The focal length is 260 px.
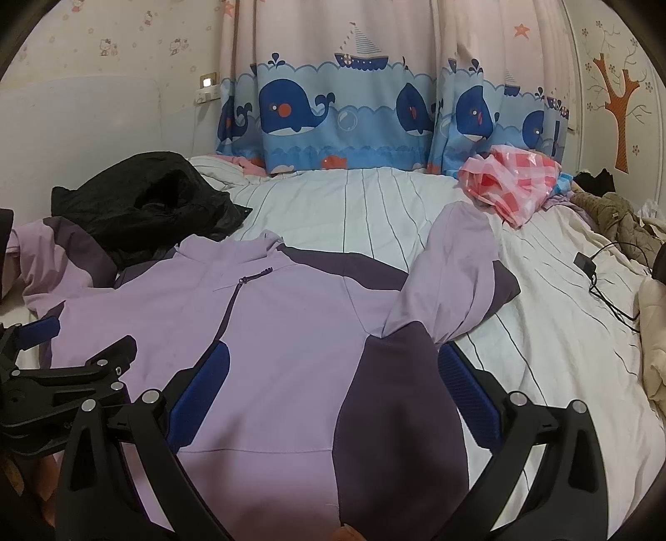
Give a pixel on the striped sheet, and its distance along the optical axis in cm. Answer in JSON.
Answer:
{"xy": [354, 208], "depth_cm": 65.8}

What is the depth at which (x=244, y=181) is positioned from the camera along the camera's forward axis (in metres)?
0.88

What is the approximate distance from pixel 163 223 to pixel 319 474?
0.52 meters

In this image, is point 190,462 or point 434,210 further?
point 434,210

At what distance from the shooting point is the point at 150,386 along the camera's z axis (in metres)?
0.20

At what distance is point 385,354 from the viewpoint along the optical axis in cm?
20.4

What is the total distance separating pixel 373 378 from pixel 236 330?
16.5 centimetres

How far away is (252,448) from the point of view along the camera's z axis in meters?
0.16

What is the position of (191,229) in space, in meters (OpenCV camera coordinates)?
(-0.309, -0.095, 0.503)

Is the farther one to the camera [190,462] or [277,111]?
[277,111]

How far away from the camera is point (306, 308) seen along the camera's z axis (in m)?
0.30

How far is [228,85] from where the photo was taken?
81.1 cm

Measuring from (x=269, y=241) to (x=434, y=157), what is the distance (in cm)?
77.4

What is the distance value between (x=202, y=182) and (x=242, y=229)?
23.3 cm

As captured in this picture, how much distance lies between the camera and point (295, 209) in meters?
0.69

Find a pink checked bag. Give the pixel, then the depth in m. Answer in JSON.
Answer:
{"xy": [511, 182], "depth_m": 0.598}

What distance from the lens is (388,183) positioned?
755mm

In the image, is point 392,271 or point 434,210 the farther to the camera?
point 434,210

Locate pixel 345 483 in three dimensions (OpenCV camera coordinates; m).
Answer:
(0.010, 0.138, 0.125)
